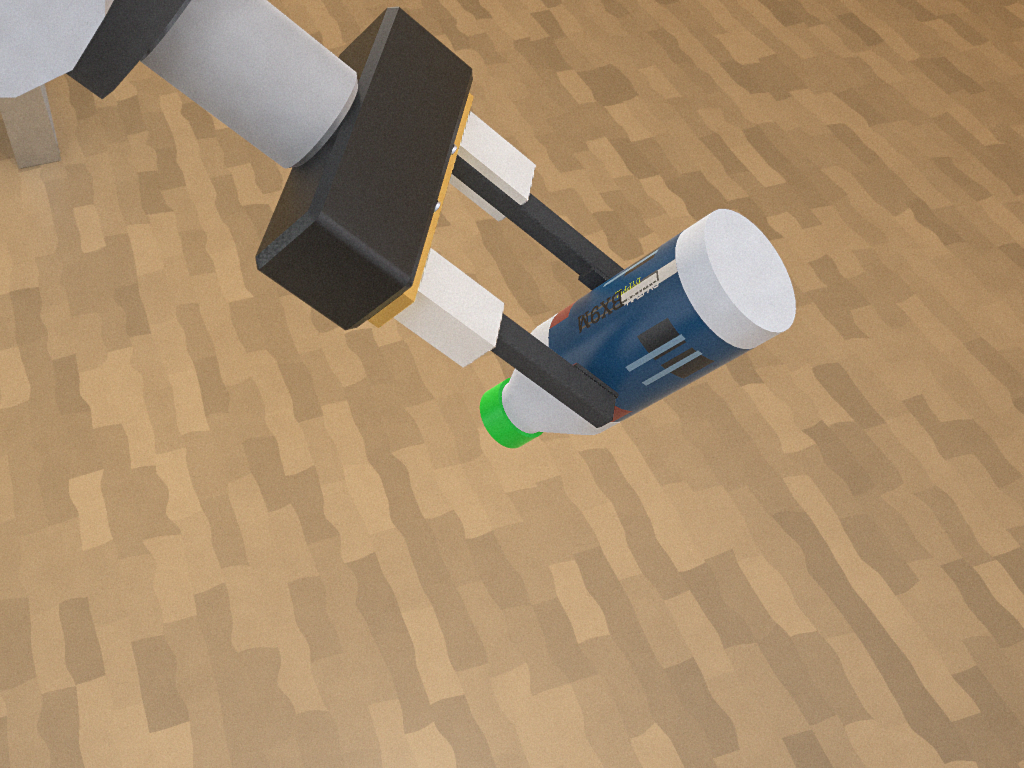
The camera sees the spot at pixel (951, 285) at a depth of 2.40 m.
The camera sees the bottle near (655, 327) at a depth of 0.51 m.
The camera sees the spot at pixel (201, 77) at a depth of 0.45 m.
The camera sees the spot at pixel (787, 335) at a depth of 2.30 m.
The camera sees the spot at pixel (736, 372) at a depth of 2.23 m.
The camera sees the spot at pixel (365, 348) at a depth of 2.28 m.
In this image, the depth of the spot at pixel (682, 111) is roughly 2.83 m.
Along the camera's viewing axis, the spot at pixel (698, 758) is 1.70 m out.
